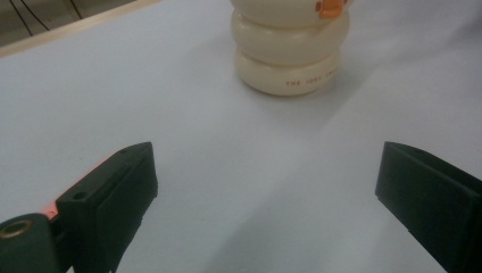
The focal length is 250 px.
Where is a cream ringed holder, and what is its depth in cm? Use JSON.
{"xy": [289, 46], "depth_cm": 18.4}
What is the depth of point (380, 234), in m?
0.14
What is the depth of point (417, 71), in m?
0.24
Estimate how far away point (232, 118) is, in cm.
21.4
